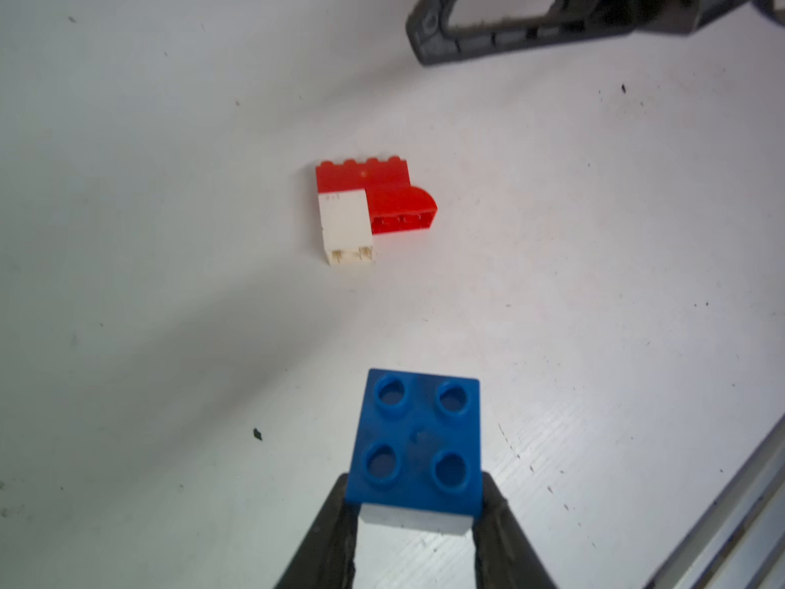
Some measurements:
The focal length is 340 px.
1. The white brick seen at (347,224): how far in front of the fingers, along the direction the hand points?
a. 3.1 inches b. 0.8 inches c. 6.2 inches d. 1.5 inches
c.
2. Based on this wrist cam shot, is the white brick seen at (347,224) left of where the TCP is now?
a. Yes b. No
a.
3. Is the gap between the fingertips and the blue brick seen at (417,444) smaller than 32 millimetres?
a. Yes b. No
a.
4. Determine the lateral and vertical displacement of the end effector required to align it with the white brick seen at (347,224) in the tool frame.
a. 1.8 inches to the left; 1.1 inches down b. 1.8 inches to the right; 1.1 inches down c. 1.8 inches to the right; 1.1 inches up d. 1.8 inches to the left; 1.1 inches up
d.
